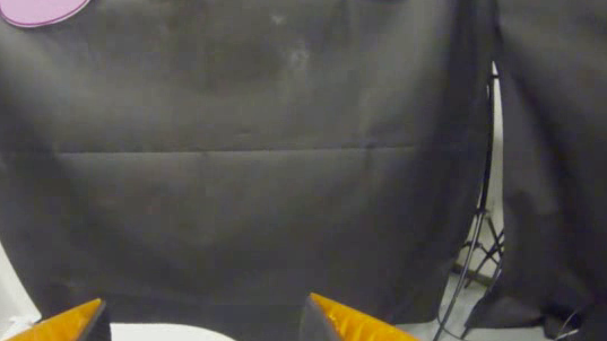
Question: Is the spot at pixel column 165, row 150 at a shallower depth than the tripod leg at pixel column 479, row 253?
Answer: yes

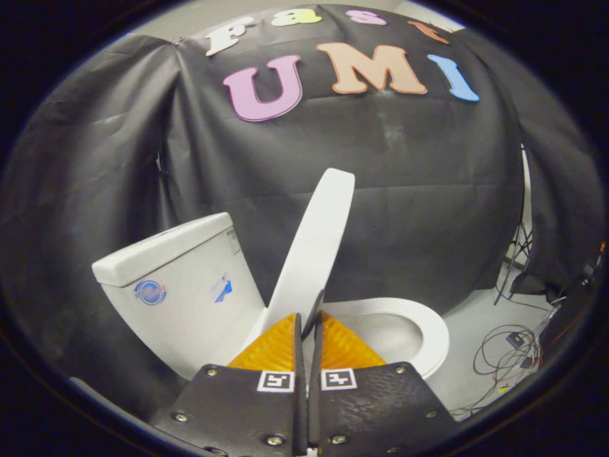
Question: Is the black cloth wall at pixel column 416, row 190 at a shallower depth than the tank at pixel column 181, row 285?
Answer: no

